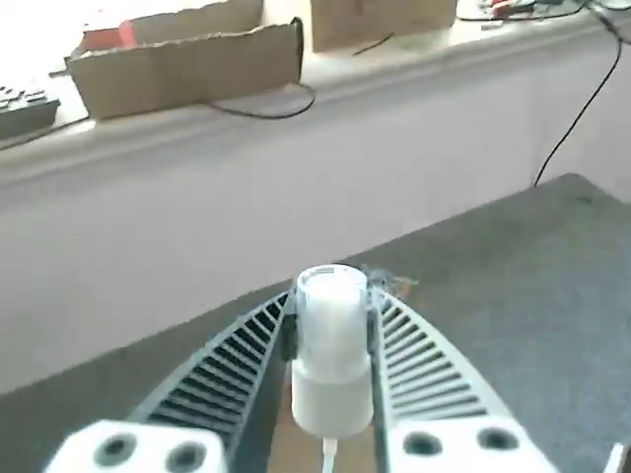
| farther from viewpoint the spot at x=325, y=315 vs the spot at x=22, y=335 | spot at x=22, y=335 |
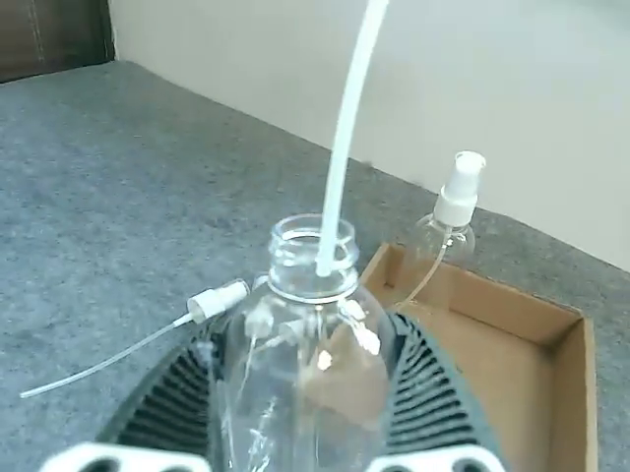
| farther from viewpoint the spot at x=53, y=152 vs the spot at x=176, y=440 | spot at x=53, y=152 |
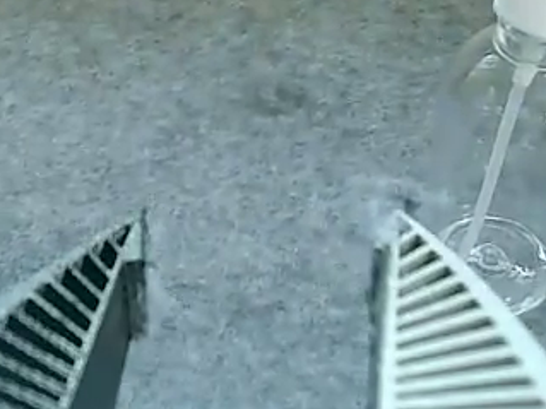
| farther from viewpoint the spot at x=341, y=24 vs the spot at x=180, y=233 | spot at x=341, y=24 |
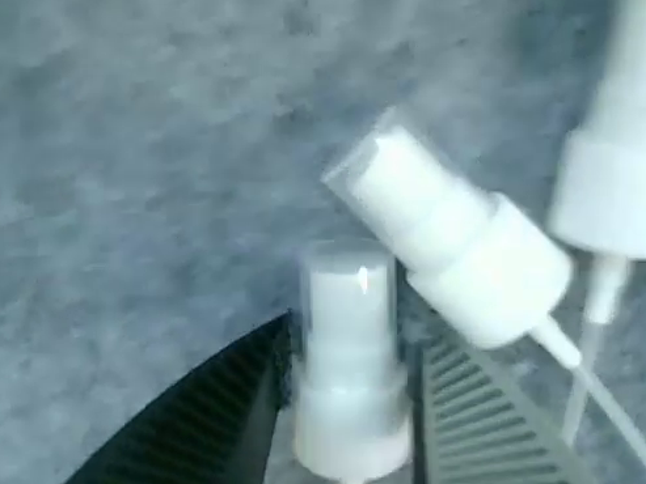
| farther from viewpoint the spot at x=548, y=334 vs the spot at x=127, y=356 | spot at x=127, y=356 |
